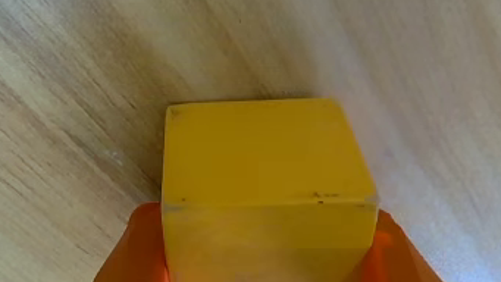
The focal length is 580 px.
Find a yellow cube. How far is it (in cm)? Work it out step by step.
Location: (271, 215)
Endpoints: (161, 225), (377, 214)
Apparent size = √((377 − 161)² + (225 − 214)²) = 216 px
Physical size ≈ 4.2 cm
Distance from the camera = focal length × physical size ÷ apparent size = 580 × 4.2 ÷ 216 = 11.3 cm
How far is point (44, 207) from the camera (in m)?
0.15
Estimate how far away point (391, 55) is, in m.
0.13
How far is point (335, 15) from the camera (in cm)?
12.6
